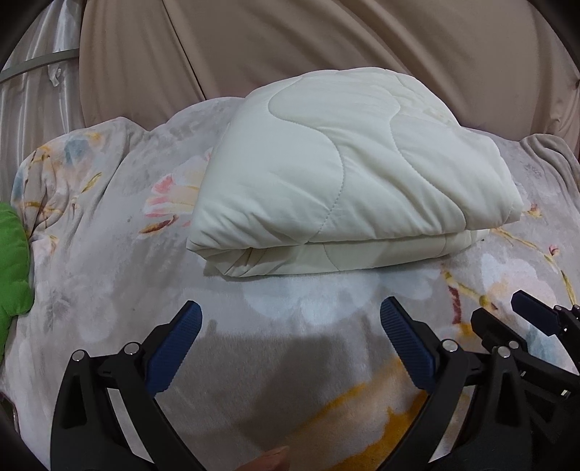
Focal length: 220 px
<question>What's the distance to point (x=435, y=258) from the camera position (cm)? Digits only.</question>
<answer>16.4</answer>
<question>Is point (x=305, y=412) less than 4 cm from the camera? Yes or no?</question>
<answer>No.</answer>
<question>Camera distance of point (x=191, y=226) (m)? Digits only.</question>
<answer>0.130</answer>
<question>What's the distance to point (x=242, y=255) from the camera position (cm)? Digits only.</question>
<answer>14.7</answer>
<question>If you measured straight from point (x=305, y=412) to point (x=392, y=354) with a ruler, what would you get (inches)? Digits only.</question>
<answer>2.4</answer>
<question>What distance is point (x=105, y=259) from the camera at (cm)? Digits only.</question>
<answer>19.1</answer>
